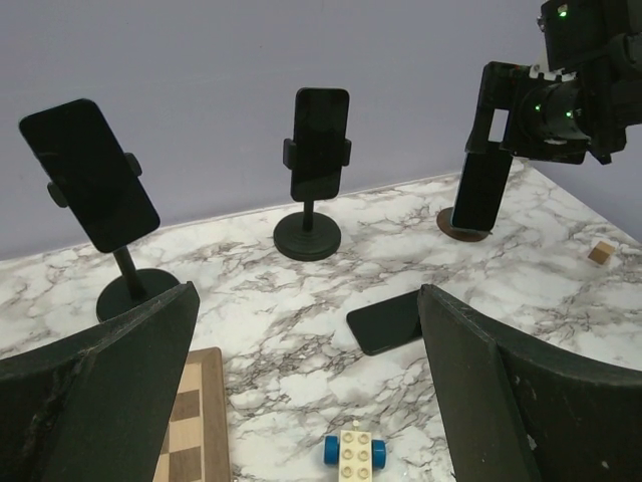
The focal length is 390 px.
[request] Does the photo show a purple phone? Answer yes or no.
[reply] No
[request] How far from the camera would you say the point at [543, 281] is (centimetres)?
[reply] It's 61.4 centimeters away.
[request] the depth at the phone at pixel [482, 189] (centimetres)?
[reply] 62.5 centimeters.
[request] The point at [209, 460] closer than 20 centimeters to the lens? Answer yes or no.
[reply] No
